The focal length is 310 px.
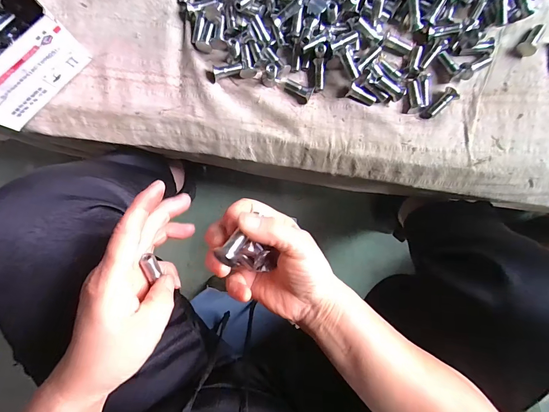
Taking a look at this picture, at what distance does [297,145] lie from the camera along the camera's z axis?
14.53 inches

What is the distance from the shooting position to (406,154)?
375 millimetres

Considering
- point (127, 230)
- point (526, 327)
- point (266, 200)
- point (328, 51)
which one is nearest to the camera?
point (127, 230)

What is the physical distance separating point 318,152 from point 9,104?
346 millimetres

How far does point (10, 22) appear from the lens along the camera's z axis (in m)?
0.320

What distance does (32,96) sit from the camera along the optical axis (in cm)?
33.5

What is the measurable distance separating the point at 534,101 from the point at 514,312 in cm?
27.0

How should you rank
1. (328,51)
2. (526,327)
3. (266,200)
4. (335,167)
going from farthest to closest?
(266,200), (335,167), (328,51), (526,327)

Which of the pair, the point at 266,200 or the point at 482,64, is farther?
the point at 266,200

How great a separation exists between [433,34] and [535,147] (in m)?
0.182

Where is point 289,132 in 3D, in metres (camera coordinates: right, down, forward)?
(0.018, -0.087, 0.364)

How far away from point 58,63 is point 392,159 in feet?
1.299

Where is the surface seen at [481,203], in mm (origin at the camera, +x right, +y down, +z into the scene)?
(292, -3, 442)

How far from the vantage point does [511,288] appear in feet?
0.836

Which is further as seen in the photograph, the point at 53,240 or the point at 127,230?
the point at 53,240

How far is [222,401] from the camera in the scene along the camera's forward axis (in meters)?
0.317

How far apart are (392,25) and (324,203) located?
1.132 ft

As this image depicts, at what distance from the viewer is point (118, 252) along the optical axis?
0.199 metres

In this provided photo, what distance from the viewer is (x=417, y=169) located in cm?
38.4

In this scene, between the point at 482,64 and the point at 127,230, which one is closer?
the point at 127,230

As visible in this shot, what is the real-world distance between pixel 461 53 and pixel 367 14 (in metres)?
0.121

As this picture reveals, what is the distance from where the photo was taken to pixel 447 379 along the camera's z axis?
0.812 ft

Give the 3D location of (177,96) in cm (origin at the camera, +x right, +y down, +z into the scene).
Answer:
(-11.7, -13.3, 36.7)
